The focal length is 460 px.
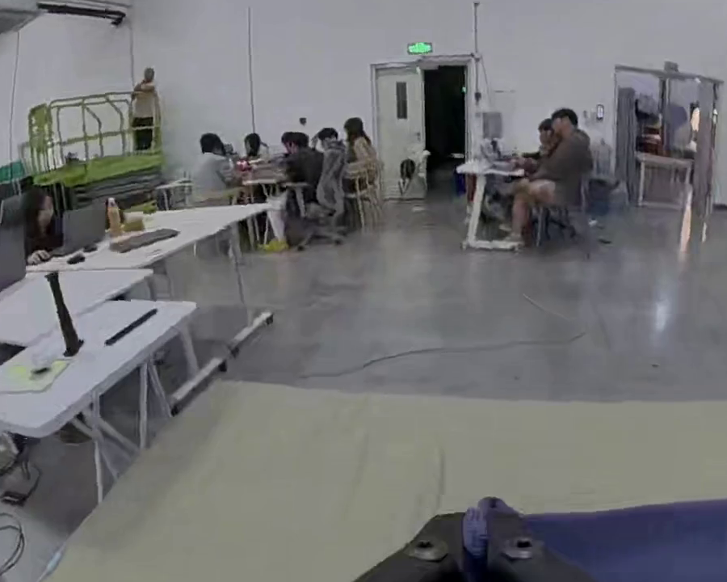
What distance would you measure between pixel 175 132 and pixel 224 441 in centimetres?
742.9

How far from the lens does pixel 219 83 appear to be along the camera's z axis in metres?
6.775

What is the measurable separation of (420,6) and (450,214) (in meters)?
3.092

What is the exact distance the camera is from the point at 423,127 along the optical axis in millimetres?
6383

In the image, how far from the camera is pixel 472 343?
2423 millimetres

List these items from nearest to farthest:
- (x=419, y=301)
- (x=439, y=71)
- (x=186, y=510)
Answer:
(x=186, y=510)
(x=419, y=301)
(x=439, y=71)

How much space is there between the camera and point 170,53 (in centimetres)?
678.2

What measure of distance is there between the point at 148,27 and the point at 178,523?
843.6 cm

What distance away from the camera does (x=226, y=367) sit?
7.894 feet

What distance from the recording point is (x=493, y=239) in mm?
4124

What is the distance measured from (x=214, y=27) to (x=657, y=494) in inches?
314.50

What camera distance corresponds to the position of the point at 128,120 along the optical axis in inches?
264.95

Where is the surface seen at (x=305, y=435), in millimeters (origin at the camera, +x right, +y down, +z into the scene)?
(-144, 334, 1051)

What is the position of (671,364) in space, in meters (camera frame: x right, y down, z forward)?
(1.544, 0.371, 1.943)

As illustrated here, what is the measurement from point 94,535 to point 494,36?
6.662 m

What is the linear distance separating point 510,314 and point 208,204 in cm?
316.7

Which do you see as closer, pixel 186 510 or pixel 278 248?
pixel 186 510

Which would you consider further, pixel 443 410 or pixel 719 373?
pixel 719 373

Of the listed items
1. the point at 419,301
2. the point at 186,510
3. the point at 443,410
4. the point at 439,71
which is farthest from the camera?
the point at 439,71

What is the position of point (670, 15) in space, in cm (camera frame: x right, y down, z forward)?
(403.6, -403.4, 472.8)

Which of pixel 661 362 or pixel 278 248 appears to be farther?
pixel 278 248

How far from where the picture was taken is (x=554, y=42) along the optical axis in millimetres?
5385

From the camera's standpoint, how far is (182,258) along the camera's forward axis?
195.07 inches
